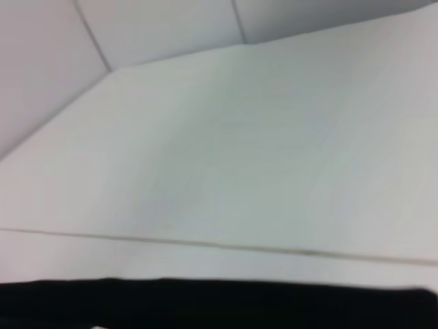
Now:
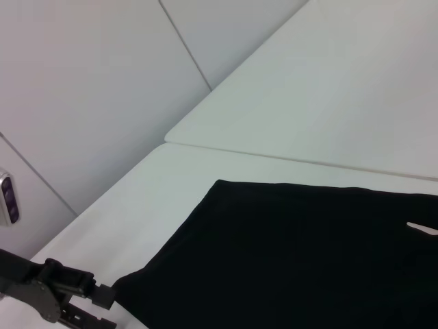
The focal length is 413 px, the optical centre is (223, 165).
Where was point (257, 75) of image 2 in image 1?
[50, 146]
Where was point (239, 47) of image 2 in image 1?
[33, 118]
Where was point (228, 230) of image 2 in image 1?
out of view
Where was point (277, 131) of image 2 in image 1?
[61, 205]
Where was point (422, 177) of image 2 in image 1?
[179, 241]
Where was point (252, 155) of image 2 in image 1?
[32, 232]
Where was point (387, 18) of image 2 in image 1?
[170, 97]
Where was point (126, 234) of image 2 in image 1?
out of view
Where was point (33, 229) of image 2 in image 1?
out of view
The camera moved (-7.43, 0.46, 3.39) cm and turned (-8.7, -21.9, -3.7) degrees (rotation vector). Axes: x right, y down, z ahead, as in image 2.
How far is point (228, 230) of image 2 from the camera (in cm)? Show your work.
In image 1: out of view, so can't triangulate
Depth by eye ≈ 50.1 cm
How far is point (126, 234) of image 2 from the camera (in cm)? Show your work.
In image 1: out of view, so can't triangulate
Depth by eye ≈ 62.6 cm
